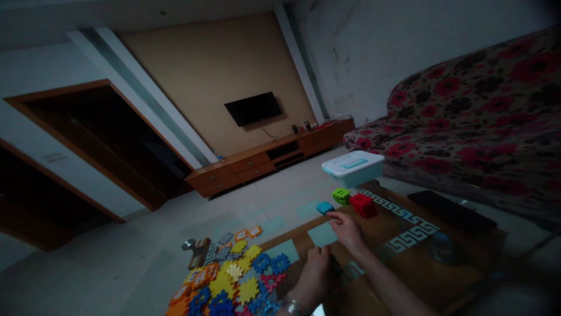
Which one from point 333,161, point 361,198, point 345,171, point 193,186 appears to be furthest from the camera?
point 193,186

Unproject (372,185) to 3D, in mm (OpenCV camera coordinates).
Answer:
(484, 191, 712)

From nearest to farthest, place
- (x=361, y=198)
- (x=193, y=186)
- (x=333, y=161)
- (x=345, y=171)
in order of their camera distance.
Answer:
1. (x=361, y=198)
2. (x=345, y=171)
3. (x=333, y=161)
4. (x=193, y=186)

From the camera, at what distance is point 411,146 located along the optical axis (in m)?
0.848

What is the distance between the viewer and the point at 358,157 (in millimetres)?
669

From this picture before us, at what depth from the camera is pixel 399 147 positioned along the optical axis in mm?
893

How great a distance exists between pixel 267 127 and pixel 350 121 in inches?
53.95

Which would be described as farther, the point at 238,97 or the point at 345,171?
the point at 238,97

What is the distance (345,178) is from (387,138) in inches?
32.14

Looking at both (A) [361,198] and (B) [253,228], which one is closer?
(A) [361,198]

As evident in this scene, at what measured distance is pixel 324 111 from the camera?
2460 mm

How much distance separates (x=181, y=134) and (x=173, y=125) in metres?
0.167

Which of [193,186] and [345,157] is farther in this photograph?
[193,186]

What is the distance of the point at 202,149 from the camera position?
207.8cm

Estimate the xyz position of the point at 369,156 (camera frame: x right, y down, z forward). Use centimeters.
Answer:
(42.2, -0.9, 64.0)

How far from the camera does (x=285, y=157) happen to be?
2031 millimetres

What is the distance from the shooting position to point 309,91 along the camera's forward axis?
7.212 feet

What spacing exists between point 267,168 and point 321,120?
1.537 meters

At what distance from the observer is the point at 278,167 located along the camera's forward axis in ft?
6.919

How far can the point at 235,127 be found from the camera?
2.056 metres

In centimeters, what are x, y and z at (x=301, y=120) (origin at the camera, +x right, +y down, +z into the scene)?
(35.8, -84.1, 233.7)

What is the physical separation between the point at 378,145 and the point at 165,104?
234.5cm

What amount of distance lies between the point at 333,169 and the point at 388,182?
0.821m
